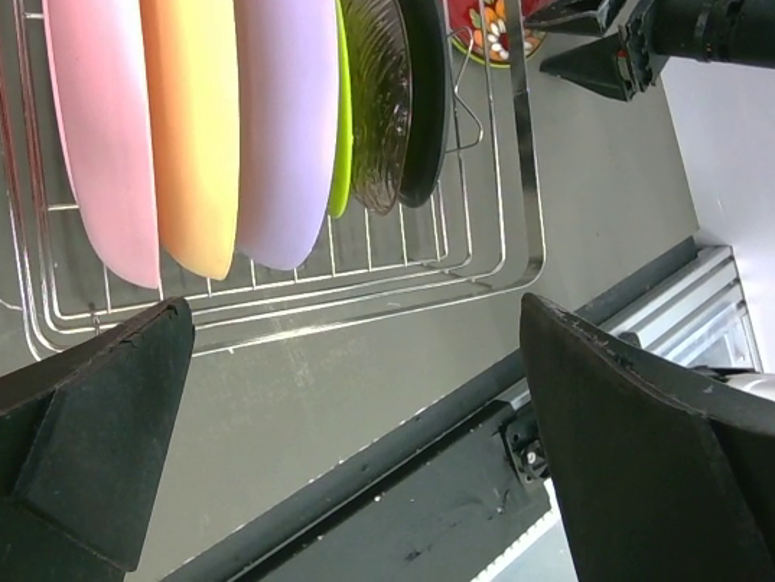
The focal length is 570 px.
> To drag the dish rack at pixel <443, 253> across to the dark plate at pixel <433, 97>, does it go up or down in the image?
Up
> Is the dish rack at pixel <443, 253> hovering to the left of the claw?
No
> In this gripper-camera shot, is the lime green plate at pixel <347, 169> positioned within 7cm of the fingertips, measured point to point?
No
